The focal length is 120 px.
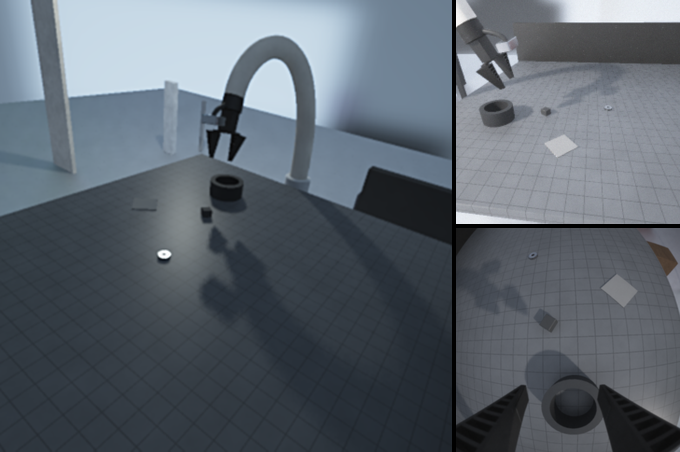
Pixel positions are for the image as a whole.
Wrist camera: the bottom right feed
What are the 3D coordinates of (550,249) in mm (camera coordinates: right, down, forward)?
(-52, -274, 280)

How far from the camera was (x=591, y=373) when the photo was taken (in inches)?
8.56

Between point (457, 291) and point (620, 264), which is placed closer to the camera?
point (620, 264)

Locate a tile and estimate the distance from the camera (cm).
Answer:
(619, 290), 23.5 cm

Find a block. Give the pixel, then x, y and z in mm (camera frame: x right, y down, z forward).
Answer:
(548, 323), at (-36, -31, 218)

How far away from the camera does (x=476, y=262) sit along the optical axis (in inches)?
12.81

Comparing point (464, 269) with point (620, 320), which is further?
point (464, 269)

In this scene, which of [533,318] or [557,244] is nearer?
[533,318]

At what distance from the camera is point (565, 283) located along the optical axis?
25.3 cm

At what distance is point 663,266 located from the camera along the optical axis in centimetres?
85.7

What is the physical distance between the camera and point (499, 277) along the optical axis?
11.10 inches

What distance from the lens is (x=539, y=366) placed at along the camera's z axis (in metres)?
0.23

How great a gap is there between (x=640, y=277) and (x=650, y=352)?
0.20 m

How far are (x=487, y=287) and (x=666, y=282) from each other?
0.55 meters

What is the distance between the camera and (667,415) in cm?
17.8

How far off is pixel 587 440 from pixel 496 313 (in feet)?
1.25

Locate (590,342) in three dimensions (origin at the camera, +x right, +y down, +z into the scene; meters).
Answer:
(0.043, 0.004, 0.227)

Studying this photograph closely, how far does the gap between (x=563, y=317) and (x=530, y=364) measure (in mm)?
120

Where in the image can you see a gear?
(533, 256)

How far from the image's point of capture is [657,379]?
199 mm
